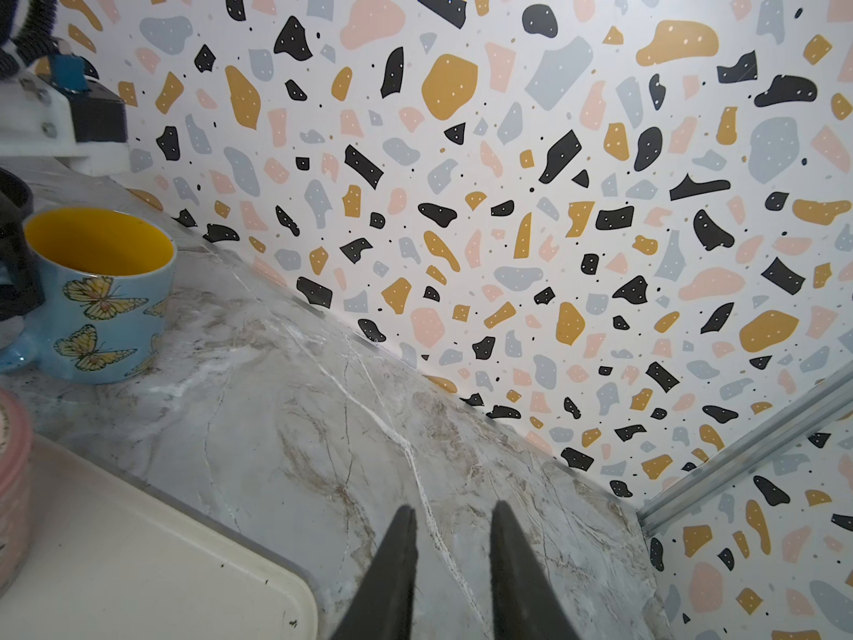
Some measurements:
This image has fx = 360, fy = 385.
Query: The blue butterfly mug located at x=105, y=256 sideways from the fingers: how far? (in centimetres)
Result: 29.1 cm to the left.
Query: How far should the end effector advance along its axis to be level with the blue butterfly mug located at x=105, y=256? (in centimetres)
Result: 23.5 cm.
